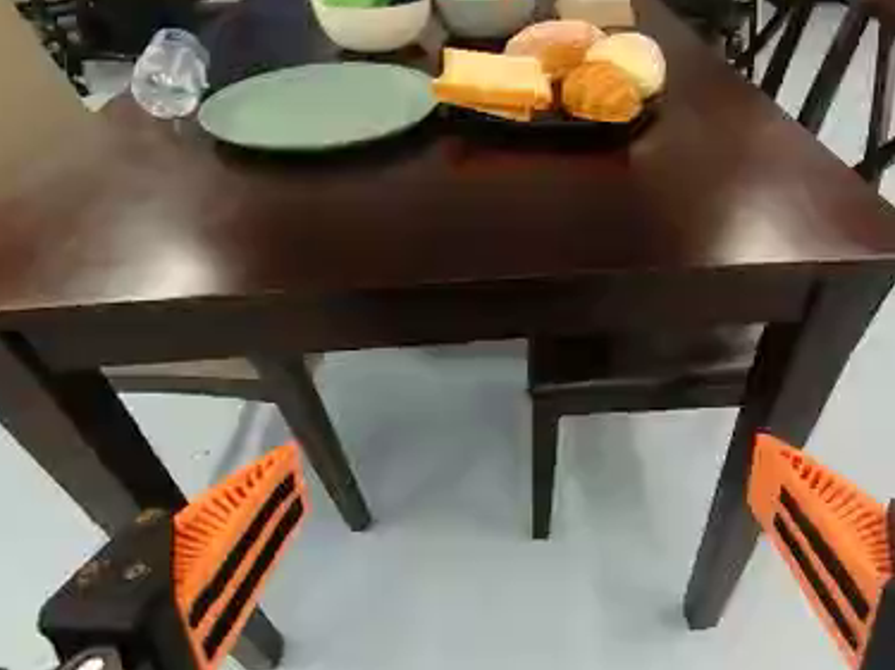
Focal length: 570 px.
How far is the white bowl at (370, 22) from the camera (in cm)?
77.2
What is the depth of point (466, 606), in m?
0.916
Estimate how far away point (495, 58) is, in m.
0.638
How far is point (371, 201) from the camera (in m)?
0.485
